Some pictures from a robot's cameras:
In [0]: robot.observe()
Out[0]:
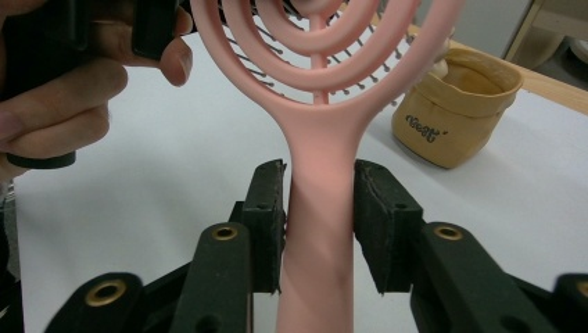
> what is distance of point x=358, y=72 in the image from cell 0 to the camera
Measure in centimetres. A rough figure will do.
8
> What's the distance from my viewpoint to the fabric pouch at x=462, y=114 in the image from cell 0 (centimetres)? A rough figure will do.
23
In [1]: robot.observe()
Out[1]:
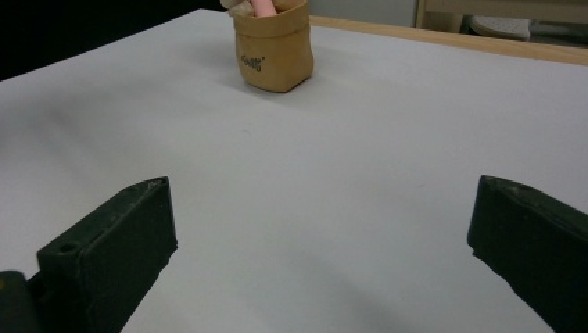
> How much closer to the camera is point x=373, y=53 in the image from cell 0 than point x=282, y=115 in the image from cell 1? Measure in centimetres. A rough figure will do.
21
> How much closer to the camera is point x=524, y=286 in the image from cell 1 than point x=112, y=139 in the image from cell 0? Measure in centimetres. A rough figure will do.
23
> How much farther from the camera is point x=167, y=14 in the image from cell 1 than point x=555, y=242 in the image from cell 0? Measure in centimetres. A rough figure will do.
66
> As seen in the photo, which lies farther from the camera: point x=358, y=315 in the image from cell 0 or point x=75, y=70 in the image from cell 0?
point x=358, y=315 in the image from cell 0
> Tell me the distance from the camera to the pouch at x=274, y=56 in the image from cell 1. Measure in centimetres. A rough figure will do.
29
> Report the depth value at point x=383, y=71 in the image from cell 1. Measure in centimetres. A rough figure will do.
33
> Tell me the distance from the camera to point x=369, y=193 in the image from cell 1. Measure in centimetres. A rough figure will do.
20
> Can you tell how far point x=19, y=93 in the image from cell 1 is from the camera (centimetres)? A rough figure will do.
42
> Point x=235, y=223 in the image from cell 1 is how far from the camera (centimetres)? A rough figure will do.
20
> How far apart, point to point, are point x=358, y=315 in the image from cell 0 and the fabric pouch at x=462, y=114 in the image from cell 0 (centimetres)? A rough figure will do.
16
